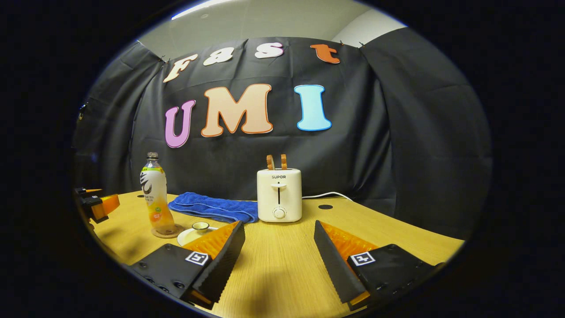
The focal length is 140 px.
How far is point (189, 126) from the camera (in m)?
0.73
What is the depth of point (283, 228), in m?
0.36
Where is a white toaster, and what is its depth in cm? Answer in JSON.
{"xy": [279, 182], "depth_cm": 39.2}
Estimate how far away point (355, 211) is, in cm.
44.2
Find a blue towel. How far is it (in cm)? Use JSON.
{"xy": [230, 211], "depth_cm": 41.7}
